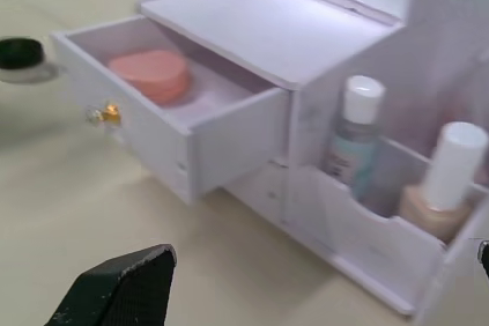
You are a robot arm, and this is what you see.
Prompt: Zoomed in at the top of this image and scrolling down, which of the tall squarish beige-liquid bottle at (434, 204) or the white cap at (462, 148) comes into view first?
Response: The white cap.

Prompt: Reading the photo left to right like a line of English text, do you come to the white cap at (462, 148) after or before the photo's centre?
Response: After.

